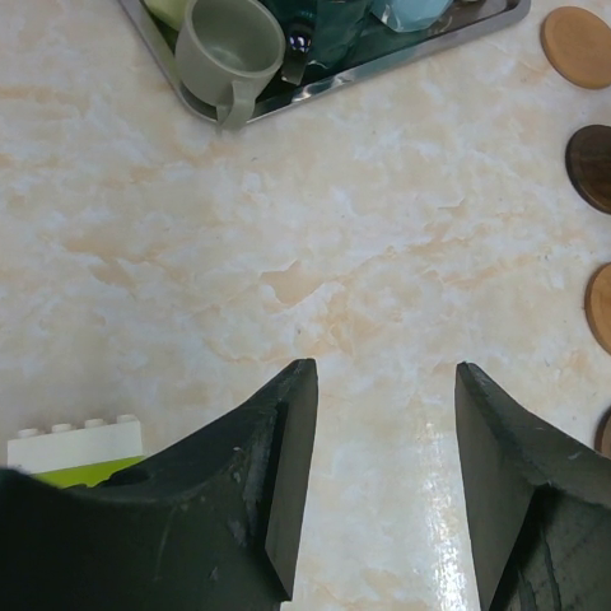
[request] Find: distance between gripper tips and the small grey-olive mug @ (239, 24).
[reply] Roughly 0.317 metres.
